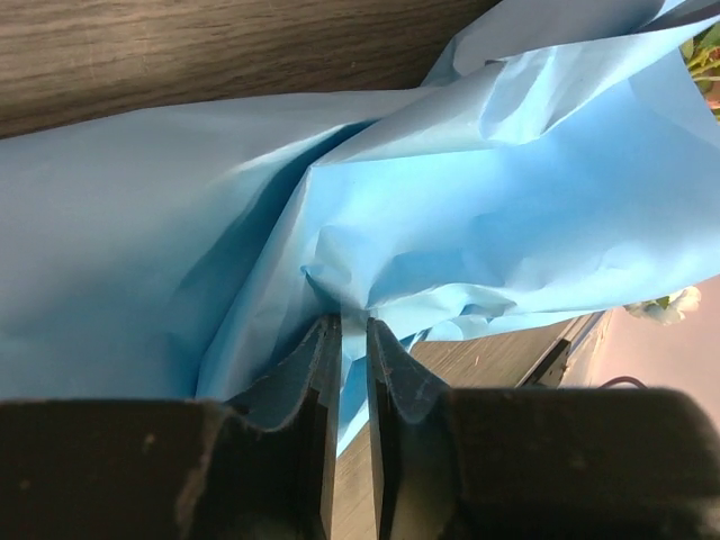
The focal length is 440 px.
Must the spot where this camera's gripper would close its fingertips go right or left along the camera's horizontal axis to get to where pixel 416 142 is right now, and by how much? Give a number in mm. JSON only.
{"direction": "right", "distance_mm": 20}

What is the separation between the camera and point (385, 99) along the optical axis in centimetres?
14.0

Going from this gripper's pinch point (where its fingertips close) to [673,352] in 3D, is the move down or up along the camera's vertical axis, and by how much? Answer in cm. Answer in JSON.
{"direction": "down", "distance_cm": 9.7}

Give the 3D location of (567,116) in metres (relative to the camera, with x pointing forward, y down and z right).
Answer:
(0.170, -0.061, 0.080)

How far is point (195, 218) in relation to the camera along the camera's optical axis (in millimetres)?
116

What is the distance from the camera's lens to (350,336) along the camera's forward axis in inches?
5.90

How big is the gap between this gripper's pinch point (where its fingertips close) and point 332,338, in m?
0.02

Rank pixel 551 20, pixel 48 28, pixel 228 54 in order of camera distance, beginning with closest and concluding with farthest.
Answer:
pixel 48 28 < pixel 228 54 < pixel 551 20

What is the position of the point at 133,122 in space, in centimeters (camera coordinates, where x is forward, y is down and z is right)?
(10.3, -3.5, -5.4)

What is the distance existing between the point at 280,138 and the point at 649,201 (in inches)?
5.45

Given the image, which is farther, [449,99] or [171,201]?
[449,99]

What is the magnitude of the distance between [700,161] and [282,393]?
0.593 feet

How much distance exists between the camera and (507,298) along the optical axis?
15.9cm

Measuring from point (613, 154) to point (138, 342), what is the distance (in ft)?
0.59

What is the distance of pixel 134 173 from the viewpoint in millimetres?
104

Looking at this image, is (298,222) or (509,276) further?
(509,276)

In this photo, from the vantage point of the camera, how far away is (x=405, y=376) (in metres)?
0.09

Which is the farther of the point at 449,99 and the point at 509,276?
the point at 509,276

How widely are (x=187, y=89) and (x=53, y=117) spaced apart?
0.03 m

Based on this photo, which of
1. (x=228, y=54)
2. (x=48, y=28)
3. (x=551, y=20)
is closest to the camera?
(x=48, y=28)

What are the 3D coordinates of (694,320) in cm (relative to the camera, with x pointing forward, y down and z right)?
(59.3, 6.5, 45.3)

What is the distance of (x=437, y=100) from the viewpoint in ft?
0.45

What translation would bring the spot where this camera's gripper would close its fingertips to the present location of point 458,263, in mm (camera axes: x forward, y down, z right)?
(7, -21, 38)

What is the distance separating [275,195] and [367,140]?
0.03m

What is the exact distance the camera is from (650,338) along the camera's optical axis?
64.4 centimetres

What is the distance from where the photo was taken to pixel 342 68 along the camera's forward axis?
146mm

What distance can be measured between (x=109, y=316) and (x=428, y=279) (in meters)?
0.10
